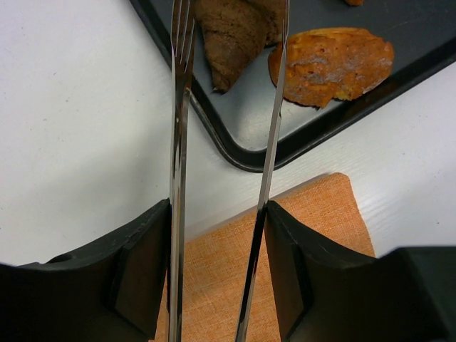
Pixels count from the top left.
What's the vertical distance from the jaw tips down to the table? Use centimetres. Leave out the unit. 9.0
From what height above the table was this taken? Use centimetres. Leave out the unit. 23.8
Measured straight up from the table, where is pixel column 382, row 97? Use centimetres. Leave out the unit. 1.6
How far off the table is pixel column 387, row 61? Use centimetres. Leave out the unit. 1.8
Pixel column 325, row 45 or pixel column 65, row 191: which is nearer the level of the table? pixel column 65, row 191
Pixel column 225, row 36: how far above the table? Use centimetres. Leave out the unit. 3.0
